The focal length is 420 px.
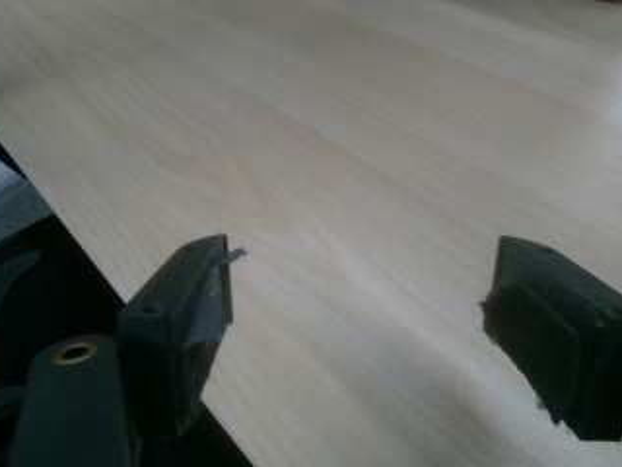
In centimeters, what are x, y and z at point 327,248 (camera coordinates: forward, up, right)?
(16.1, -0.6, 0.6)

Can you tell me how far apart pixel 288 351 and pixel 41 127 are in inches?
7.64

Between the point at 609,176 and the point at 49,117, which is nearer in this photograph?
the point at 609,176

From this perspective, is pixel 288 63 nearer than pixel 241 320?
No

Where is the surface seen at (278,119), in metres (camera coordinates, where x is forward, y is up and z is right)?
(0.206, 0.055, -0.015)

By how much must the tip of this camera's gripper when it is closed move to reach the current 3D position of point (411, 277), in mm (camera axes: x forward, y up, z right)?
(37, -9, 24)

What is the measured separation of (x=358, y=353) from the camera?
0.137 metres

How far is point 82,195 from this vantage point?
200mm

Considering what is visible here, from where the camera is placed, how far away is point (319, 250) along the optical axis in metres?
0.161

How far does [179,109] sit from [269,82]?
4.9cm

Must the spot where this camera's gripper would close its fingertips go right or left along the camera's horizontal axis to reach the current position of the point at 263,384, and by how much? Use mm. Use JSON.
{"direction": "left", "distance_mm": 27}

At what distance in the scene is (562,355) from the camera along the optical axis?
0.072m

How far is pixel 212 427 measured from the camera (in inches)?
5.20

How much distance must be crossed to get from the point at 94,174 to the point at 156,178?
0.035m

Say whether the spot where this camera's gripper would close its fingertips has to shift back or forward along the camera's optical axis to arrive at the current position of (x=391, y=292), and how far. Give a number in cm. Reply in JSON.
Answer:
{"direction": "forward", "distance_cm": 3.5}

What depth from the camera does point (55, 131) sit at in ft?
0.757

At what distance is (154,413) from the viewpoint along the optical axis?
6.7cm

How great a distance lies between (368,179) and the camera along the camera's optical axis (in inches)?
6.93

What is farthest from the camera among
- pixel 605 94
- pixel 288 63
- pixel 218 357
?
pixel 288 63

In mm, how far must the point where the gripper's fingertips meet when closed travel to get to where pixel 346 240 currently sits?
50

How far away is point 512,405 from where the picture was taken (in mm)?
121

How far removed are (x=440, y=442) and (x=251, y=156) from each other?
0.137 m

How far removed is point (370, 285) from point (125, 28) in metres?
0.248

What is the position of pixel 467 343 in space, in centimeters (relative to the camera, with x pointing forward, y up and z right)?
(13.3, -3.5, 5.0)

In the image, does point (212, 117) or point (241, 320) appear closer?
point (241, 320)

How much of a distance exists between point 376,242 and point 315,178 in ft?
0.138

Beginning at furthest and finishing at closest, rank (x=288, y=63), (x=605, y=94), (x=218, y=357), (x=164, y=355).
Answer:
(x=288, y=63) → (x=605, y=94) → (x=218, y=357) → (x=164, y=355)
